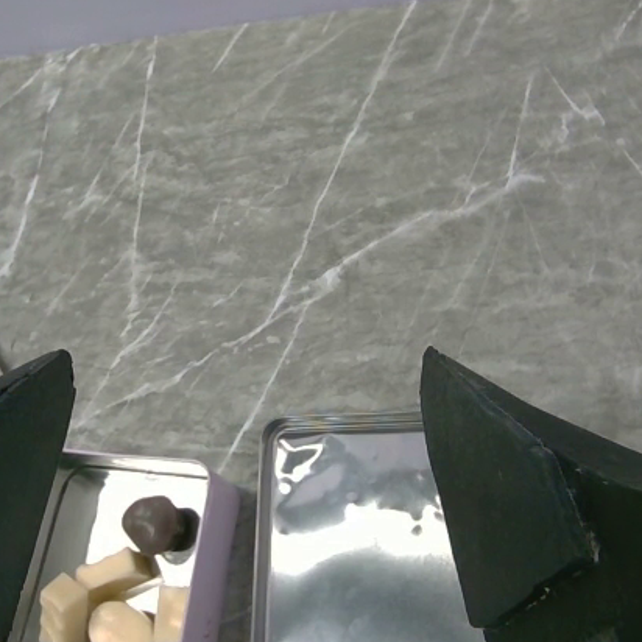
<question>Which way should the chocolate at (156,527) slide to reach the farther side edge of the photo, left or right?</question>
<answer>Right.</answer>
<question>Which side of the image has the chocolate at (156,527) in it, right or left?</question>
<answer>Left.</answer>
